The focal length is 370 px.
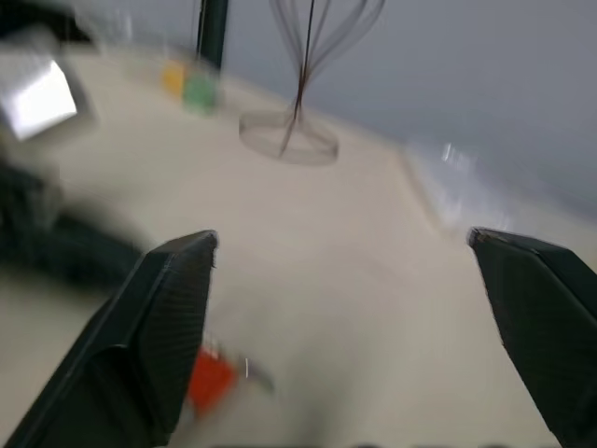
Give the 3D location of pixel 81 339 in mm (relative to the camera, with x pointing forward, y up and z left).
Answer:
(59, -19, 35)

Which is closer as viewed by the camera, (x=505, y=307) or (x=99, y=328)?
(x=99, y=328)

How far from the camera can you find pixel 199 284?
0.280 ft

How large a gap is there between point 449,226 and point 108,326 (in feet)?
1.452

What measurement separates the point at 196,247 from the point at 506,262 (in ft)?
0.232

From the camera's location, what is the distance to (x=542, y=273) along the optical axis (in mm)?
70

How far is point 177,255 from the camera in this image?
2.95 inches

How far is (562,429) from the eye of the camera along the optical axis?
0.066 m

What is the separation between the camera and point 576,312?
6.3 cm

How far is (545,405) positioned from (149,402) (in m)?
0.075

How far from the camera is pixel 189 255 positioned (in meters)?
0.081

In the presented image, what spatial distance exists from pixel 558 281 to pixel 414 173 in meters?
0.549

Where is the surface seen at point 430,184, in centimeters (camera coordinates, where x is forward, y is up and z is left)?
(52.9, 5.6, -19.6)

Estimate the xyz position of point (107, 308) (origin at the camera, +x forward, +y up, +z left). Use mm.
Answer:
(63, -15, 32)

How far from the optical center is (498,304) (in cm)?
8.5

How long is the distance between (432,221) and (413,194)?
80mm

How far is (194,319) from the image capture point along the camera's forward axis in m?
0.080

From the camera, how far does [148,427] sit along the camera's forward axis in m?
0.067
